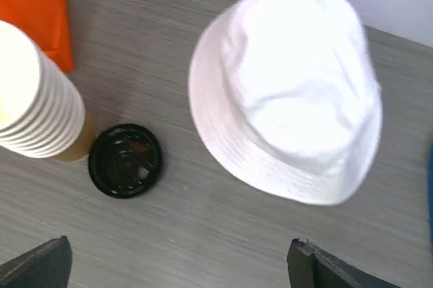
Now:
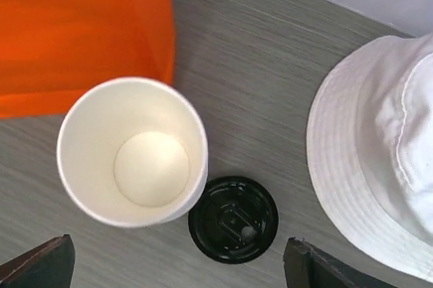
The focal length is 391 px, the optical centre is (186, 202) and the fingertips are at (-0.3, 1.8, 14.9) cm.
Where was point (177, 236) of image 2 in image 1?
[82, 182]
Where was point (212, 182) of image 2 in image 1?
[107, 131]
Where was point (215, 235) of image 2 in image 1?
[114, 178]
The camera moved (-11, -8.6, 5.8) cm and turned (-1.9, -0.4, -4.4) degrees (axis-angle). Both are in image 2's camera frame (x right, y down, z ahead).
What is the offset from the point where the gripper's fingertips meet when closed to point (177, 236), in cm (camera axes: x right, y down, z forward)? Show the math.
Match in image 1: (82, 182)
Lens distortion: small
Corrected for the turn = (82, 182) rotated by (1.9, 0.4, 4.4) degrees = (87, 161)
Disparity in x = 87 - 177 = -90 px
Pixels from centre = 87 - 186 = -99 px
Depth = (focal length * move right - pixels from centre * move ahead) / disparity = (391 * (-11) - (-99) * 5.8) / (-90) = (-4301 - (-574.2)) / (-90) = -3726.8 / (-90) = 41.4 cm
Right of the camera = (x - centre x) * depth / focal length = (177 - 186) * 41.4 / 391 = -1.0 cm
Down from the camera = (y - centre y) * depth / focal length = (236 - 202) * 41.4 / 391 = 3.6 cm
From the fingertips = (right, down, depth) - fingertips = (-1.0, 3.6, 41.4) - (-0.3, 1.8, 14.9) = (-0.7, 1.8, 26.5) cm
Would the fingertips close on that exact spot? no
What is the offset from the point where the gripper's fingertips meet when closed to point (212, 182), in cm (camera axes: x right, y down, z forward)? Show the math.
Match in image 1: (107, 131)
Lens distortion: small
Corrected for the turn = (107, 131) rotated by (1.9, 0.4, 4.4) degrees = (116, 112)
Disparity in x = 116 - 212 = -96 px
Pixels from centre = 116 - 186 = -70 px
Depth = (focal length * move right - pixels from centre * move ahead) / disparity = (391 * (-11) - (-70) * 5.8) / (-96) = (-4301 - (-406)) / (-96) = -3895 / (-96) = 40.6 cm
Right of the camera = (x - centre x) * depth / focal length = (212 - 186) * 40.6 / 391 = 2.7 cm
Down from the camera = (y - centre y) * depth / focal length = (182 - 202) * 40.6 / 391 = -2.1 cm
From the fingertips = (right, down, depth) - fingertips = (2.7, -2.1, 40.6) - (-0.3, 1.8, 14.9) = (3.0, -3.9, 25.7) cm
Would the fingertips close on that exact spot? no
